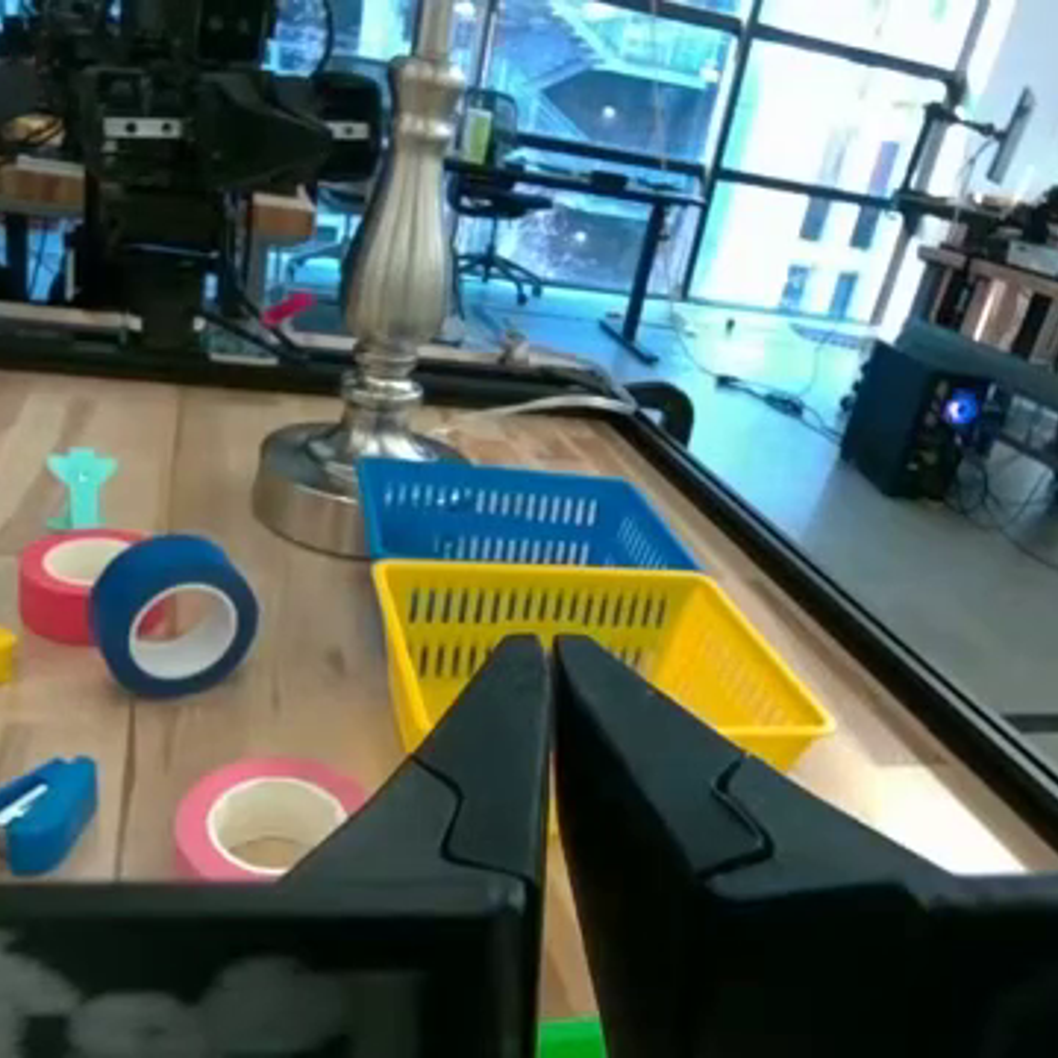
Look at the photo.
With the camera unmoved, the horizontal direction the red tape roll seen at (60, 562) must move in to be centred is right.
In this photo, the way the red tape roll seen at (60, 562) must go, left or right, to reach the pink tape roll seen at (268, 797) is right.
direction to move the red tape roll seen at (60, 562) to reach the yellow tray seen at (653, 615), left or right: right
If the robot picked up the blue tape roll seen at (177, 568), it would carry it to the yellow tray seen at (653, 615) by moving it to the right in the frame.
